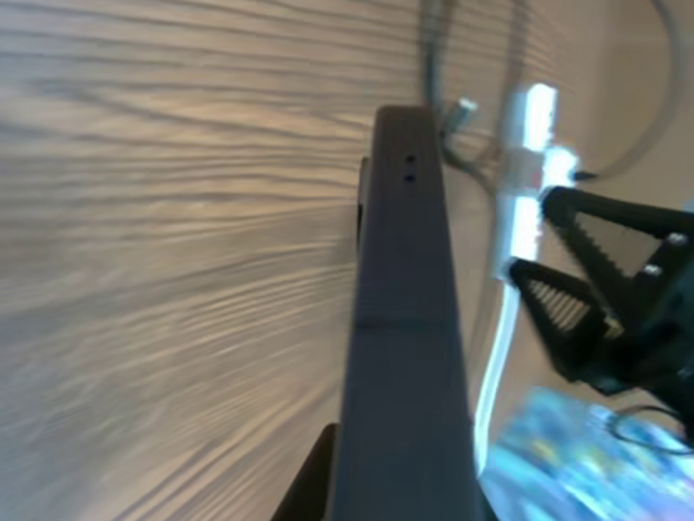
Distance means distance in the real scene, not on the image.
- Kindly provide the distance between the spot at (217, 80) and the spot at (82, 398). Answer in a sentence.
- I'd say 13.6 cm.
- Estimate the distance that separates the spot at (192, 430) and the spot at (383, 401). Tell me briefly.
- About 21.5 cm.
- What's the camera depth reading for the spot at (192, 430)? Tell me briefly.
- Around 25.9 cm.
- Between the spot at (383, 401) and the spot at (193, 420), which is at greater depth? Answer in a sentence.
- The spot at (193, 420) is the farther one.
- Could you check if the spot at (52, 22) is closer to the camera than 36 cm? Return a boolean.
- True
- So how far away from us is the spot at (297, 162) in this picture? Tell me briefly.
- 27.8 cm.
